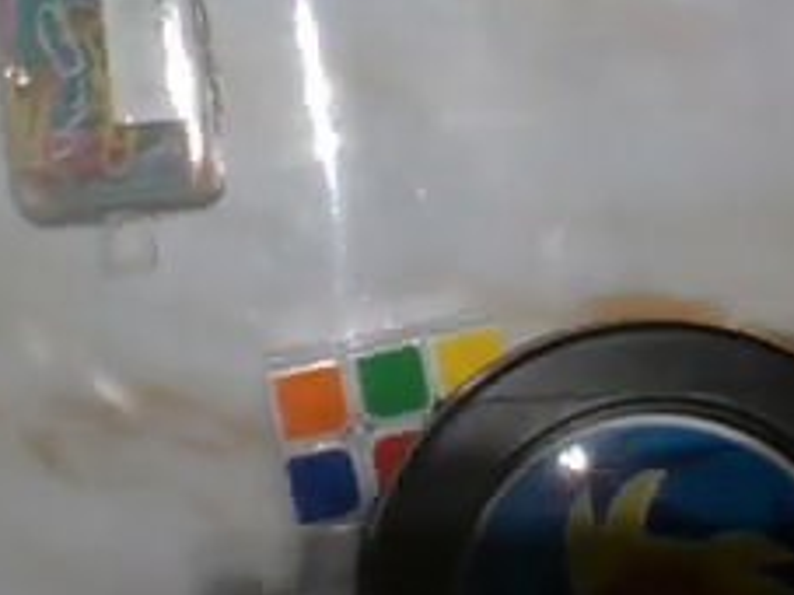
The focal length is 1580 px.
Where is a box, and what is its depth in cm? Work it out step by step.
Location: (103, 71)
Endpoints: (1, 88), (210, 65)
Size in the image = √((210 - 1)² + (88 - 65)²) = 210 px
Real size ≈ 5.3 cm
Distance = focal length · real size / size in the image = 1580 · 5.3 / 210 = 39.9 cm
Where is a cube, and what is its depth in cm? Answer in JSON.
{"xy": [369, 421], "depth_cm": 35.9}
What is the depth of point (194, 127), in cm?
40.2
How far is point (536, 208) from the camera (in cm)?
40.7
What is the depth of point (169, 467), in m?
0.40
